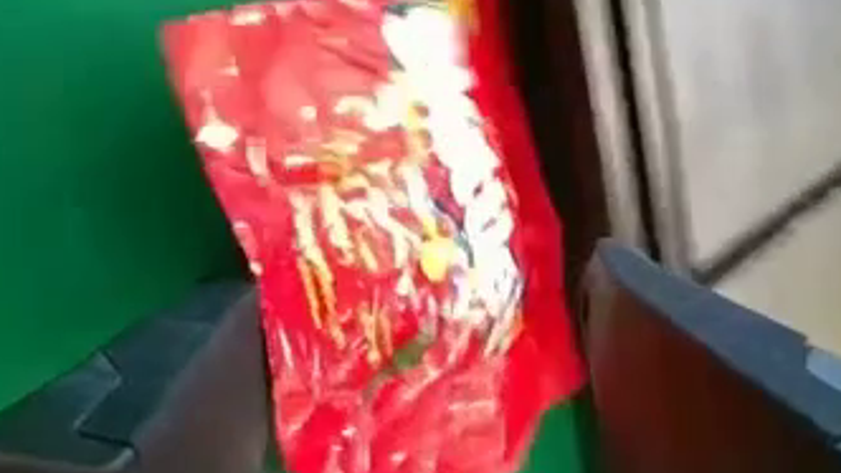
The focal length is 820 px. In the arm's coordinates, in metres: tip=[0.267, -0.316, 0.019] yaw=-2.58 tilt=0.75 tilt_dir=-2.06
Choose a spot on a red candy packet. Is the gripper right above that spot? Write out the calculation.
Red candy packet: pixel (388, 226)
Going straight down, the gripper lands at: (441, 281)
Offset right in the picture ≈ -0.011 m
Offset up in the picture ≈ 0.008 m
Picture right, in the arm's axes = (cos(yaw), sin(yaw)) = (cos(-2.58), sin(-2.58)) = (-0.846, -0.533)
Picture up, in the arm's axes = (-sin(yaw), cos(yaw)) = (0.533, -0.846)
Move = offset right * picture right + offset up * picture up = -0.011 * (-0.846, -0.533) + 0.008 * (0.533, -0.846) = (0.014, -0.001) m
Target = tip + move = (0.267, -0.316) + (0.014, -0.001) = (0.281, -0.317) m
Distance to move = sqrt(0.014^2 + (-0.001)^2) = 0.014 m
Lined up (within 0.02 m)? 0.014 < 0.02, so yes
